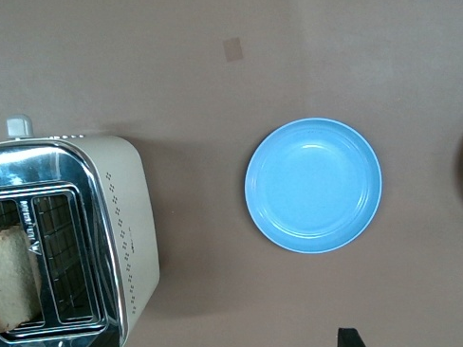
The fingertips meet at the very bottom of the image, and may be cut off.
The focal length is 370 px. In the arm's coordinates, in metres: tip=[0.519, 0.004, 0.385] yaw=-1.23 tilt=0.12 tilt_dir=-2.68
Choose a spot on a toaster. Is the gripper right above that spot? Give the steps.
Toaster: pixel (75, 189)
Going straight down, the gripper lands at: (243, 184)
Offset right in the picture: about -0.164 m
Offset up in the picture: about 0.032 m
Picture right, in the arm's axes = (cos(yaw), sin(yaw)) = (cos(-1.23), sin(-1.23)) = (0.334, -0.942)
Picture up, in the arm's axes = (-sin(yaw), cos(yaw)) = (0.942, 0.334)
Move = offset right * picture right + offset up * picture up = -0.164 * (0.334, -0.942) + 0.032 * (0.942, 0.334) = (-0.025, 0.165) m
Target = tip + move = (0.519, 0.004) + (-0.025, 0.165) = (0.494, 0.169) m
Distance to move = sqrt((-0.025)^2 + 0.165^2) = 0.167 m
Lined up (within 0.02 m)? 0.167 >= 0.02, so no
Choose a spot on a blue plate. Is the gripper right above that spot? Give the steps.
Blue plate: pixel (313, 179)
Going straight down, the gripper lands at: (243, 184)
Offset right in the picture: about 0.103 m
Offset up in the picture: about 0.007 m
Picture right, in the arm's axes = (cos(yaw), sin(yaw)) = (cos(-1.23), sin(-1.23)) = (0.334, -0.942)
Picture up, in the arm's axes = (-sin(yaw), cos(yaw)) = (0.942, 0.334)
Move = offset right * picture right + offset up * picture up = 0.103 * (0.334, -0.942) + 0.007 * (0.942, 0.334) = (0.041, -0.095) m
Target = tip + move = (0.519, 0.004) + (0.041, -0.095) = (0.560, -0.091) m
Distance to move = sqrt(0.041^2 + (-0.095)^2) = 0.103 m
Lined up (within 0.02 m)? 0.103 >= 0.02, so no
